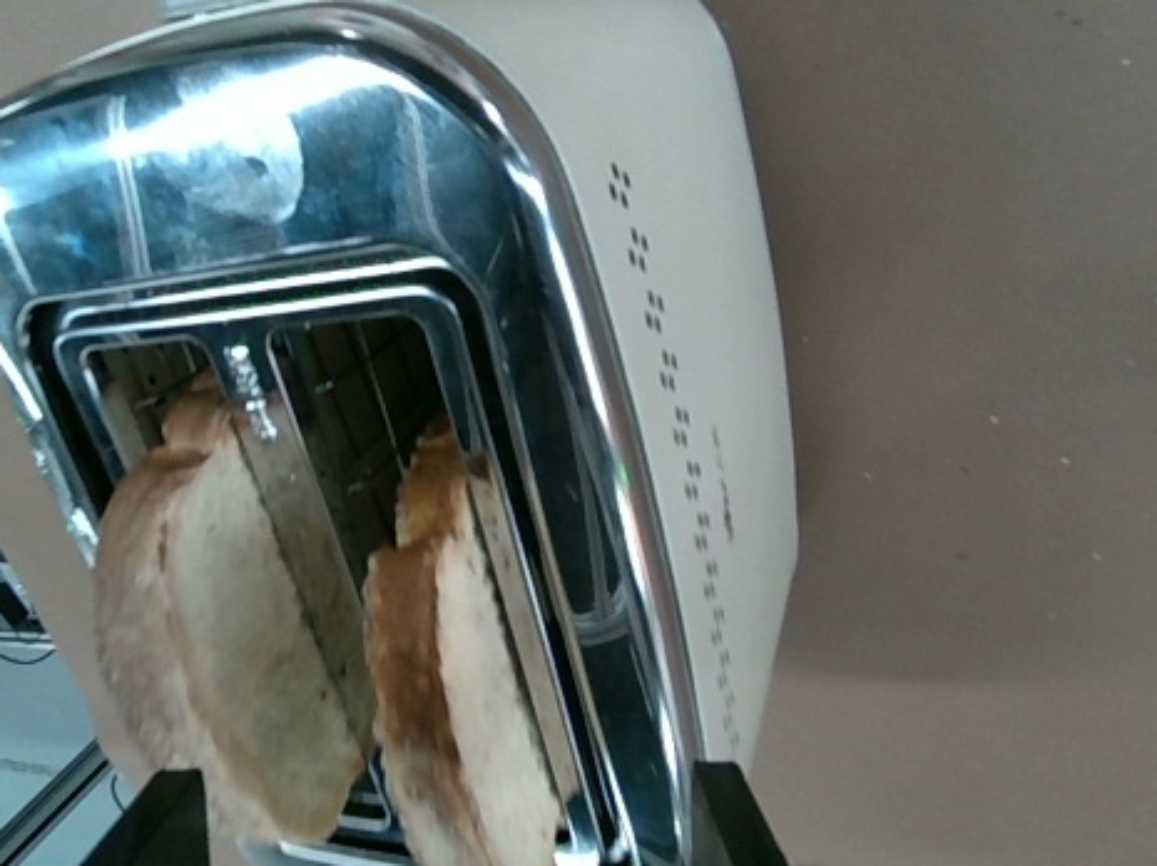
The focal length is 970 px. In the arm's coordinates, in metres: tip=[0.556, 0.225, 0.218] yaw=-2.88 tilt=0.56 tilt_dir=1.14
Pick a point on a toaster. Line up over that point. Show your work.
Toaster: pixel (391, 205)
Spot straight below the gripper: (490, 728)
Gap right in the image ≈ -0.027 m
Gap up in the image ≈ 0.088 m
Image right, in the arm's axes = (cos(yaw), sin(yaw)) = (cos(-2.88), sin(-2.88)) = (-0.966, -0.259)
Image up, in the arm's axes = (-sin(yaw), cos(yaw)) = (0.259, -0.966)
Move = gap right · image right + gap up · image up = -0.027 · (-0.966, -0.259) + 0.088 · (0.259, -0.966) = (0.049, -0.078) m
New position = tip + move = (0.556, 0.225) + (0.049, -0.078) = (0.605, 0.147) m
Distance to move = √(0.049² + (-0.078)²) = 0.092 m
Already lined up (within 0.02 m)? 0.092 ≥ 0.02, so no
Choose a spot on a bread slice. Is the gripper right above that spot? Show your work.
Bread slice: pixel (220, 683)
Spot straight below the gripper: (490, 728)
Gap right in the image ≈ -0.057 m
Gap up in the image ≈ -0.003 m
Image right, in the arm's axes = (cos(yaw), sin(yaw)) = (cos(-2.88), sin(-2.88)) = (-0.966, -0.259)
Image up, in the arm's axes = (-sin(yaw), cos(yaw)) = (0.259, -0.966)
Move = gap right · image right + gap up · image up = -0.057 · (-0.966, -0.259) + (-0.003) · (0.259, -0.966) = (0.054, 0.018) m
New position = tip + move = (0.556, 0.225) + (0.054, 0.018) = (0.610, 0.243) m
Distance to move = √(0.054² + 0.018²) = 0.057 m
Lined up (within 0.02 m)? 0.057 ≥ 0.02, so no
